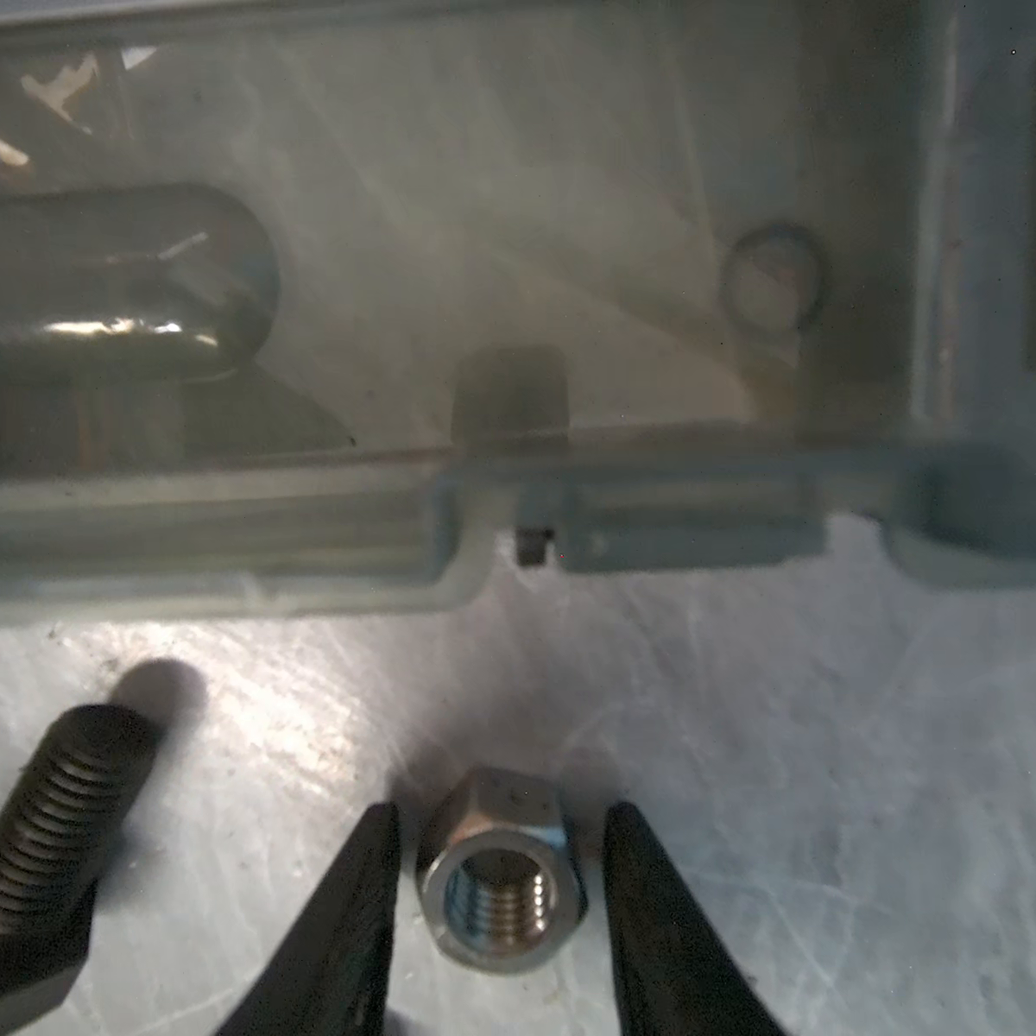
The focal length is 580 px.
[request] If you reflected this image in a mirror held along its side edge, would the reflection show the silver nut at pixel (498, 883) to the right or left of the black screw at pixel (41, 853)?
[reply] left
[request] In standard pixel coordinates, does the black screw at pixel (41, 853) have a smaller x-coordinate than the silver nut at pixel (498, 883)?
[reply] yes
